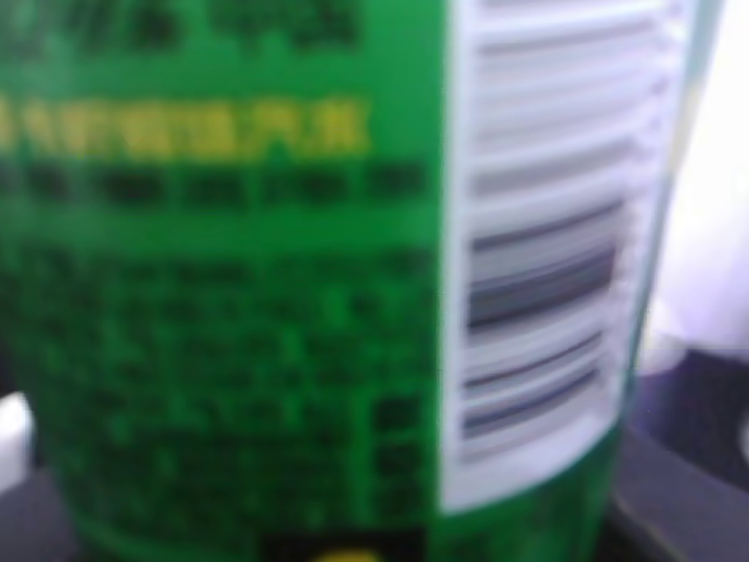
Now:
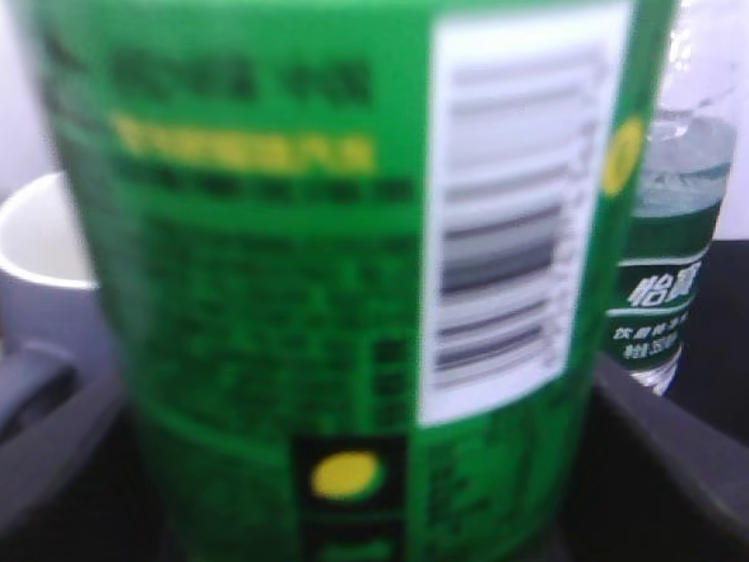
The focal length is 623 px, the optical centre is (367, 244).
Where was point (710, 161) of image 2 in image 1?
out of view
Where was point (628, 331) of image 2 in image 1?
out of view
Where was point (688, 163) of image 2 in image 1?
out of view
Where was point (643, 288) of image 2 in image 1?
out of view
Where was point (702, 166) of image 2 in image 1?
out of view
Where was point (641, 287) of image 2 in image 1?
out of view
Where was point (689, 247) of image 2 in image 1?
out of view
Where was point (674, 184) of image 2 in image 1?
out of view
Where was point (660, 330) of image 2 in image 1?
out of view
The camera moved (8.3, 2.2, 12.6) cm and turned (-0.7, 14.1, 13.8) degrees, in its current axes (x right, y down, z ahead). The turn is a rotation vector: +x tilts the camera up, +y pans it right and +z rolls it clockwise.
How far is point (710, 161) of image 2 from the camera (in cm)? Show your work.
Match in image 1: out of view, so can't triangulate
Depth ≈ 15.9 cm
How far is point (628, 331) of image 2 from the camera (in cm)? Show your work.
Match in image 1: out of view, so can't triangulate
Depth ≈ 16.9 cm
